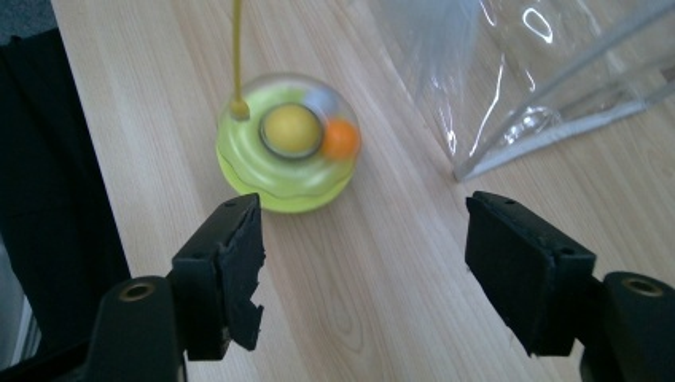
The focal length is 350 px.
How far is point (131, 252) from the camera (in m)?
0.226
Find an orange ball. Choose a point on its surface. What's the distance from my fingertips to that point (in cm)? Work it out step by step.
Where the fingertips would meet: pixel (364, 211), depth ~ 11.2 cm
Orange ball: pixel (341, 145), depth ~ 20.3 cm
Forward = object depth - fingertip depth = 20.3 - 11.2 = 9.1 cm
Right of the fingertips ~ -0.6 cm
Down from the fingertips ~ -3.3 cm
Distance = sqrt(forward**2 + right**2 + down**2) = sqrt(9.1**2 + (-0.6)**2 + (-3.3)**2) = 9.7 cm
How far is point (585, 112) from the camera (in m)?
0.293
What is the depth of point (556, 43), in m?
0.311
